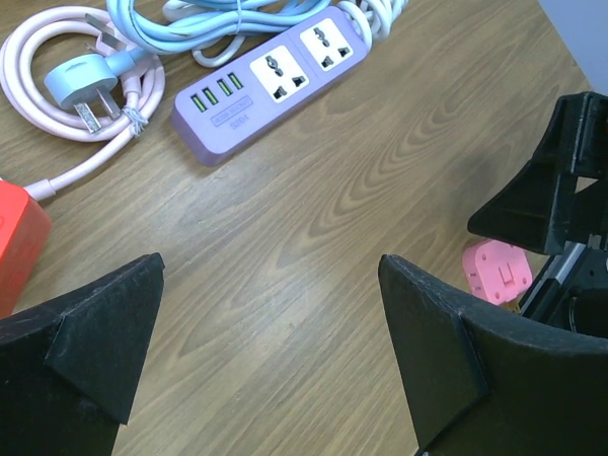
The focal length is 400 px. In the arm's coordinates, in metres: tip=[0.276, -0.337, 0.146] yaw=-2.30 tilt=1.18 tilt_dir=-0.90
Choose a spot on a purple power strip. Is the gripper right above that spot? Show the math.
Purple power strip: at (235, 103)
Where the gripper would land: (204, 289)
Gap right in the image ~ 0.008 m
Gap up in the image ~ 0.121 m
Image right, in the arm's axes = (cos(yaw), sin(yaw)) = (cos(-2.30), sin(-2.30)) = (-0.666, -0.746)
Image up, in the arm's axes = (-sin(yaw), cos(yaw)) = (0.746, -0.666)
Move = gap right * image right + gap up * image up = 0.008 * (-0.666, -0.746) + 0.121 * (0.746, -0.666) = (0.085, -0.087) m
Target = tip + move = (0.276, -0.337) + (0.085, -0.087) = (0.361, -0.424) m
Length of the move = sqrt(0.085**2 + (-0.087)**2) = 0.122 m
Lined up (within 0.02 m)? 0.122 >= 0.02, so no
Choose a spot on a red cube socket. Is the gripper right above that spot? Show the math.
Red cube socket: at (5, 227)
Where the gripper would land: (204, 289)
Gap right in the image ~ -0.097 m
Gap up in the image ~ 0.015 m
Image right, in the arm's axes = (cos(yaw), sin(yaw)) = (cos(-2.30), sin(-2.30)) = (-0.666, -0.746)
Image up, in the arm's axes = (-sin(yaw), cos(yaw)) = (0.746, -0.666)
Move = gap right * image right + gap up * image up = -0.097 * (-0.666, -0.746) + 0.015 * (0.746, -0.666) = (0.076, 0.062) m
Target = tip + move = (0.276, -0.337) + (0.076, 0.062) = (0.352, -0.275) m
Length of the move = sqrt(0.076**2 + 0.062**2) = 0.098 m
Lined up (within 0.02 m)? 0.098 >= 0.02, so no
